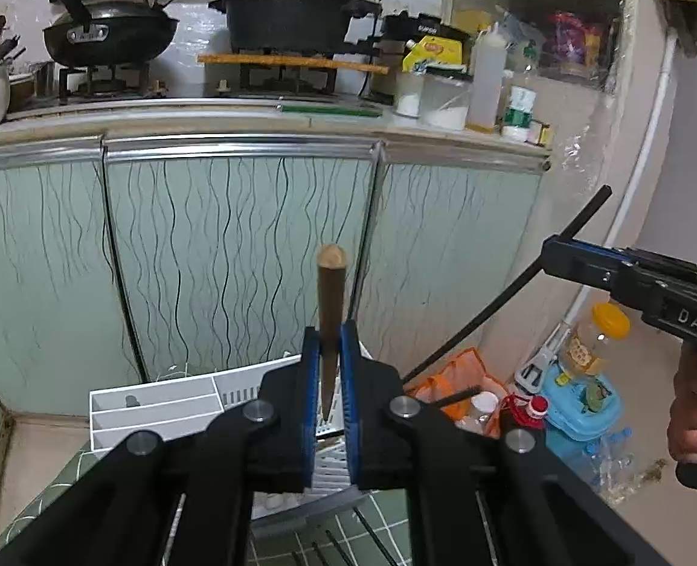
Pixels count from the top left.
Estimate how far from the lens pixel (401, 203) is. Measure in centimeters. 65.9 cm
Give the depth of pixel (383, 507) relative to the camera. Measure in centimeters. 37.4 cm
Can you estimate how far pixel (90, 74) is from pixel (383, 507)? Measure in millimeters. 882 mm
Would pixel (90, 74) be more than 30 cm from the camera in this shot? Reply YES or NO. YES
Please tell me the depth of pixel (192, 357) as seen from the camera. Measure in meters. 0.712 m
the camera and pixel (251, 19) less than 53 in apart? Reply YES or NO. YES
